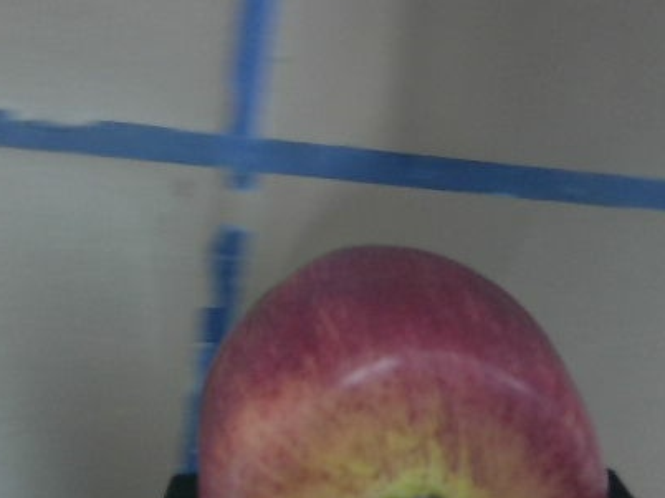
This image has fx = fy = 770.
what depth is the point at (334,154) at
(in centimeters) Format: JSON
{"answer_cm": 22.4}
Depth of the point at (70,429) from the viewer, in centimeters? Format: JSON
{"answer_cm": 23.0}
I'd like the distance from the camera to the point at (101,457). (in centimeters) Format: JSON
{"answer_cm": 23.3}
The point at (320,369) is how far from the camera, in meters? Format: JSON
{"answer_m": 0.130}
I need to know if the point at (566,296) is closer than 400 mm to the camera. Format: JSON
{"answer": true}
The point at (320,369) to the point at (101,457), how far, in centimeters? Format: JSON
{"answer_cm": 13.0}
